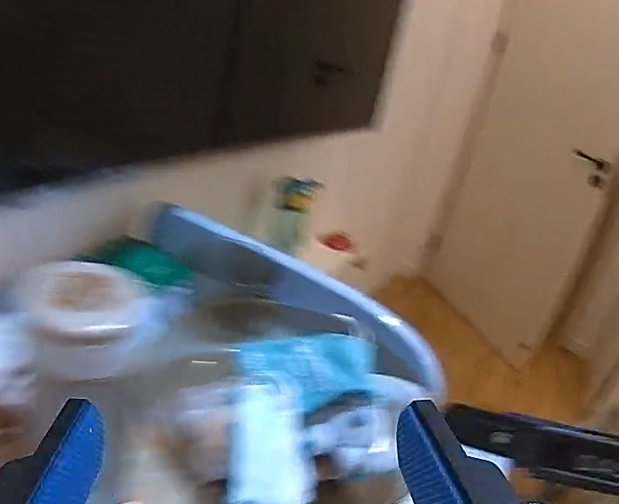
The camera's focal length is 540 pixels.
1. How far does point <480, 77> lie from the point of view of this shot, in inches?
92.0
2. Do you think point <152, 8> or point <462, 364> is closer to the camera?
point <152, 8>
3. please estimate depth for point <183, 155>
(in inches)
24.8
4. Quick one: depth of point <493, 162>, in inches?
95.2
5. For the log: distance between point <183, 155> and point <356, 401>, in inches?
14.4
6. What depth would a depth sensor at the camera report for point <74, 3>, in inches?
15.7
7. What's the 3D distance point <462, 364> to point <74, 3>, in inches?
84.1
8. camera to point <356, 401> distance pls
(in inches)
17.1
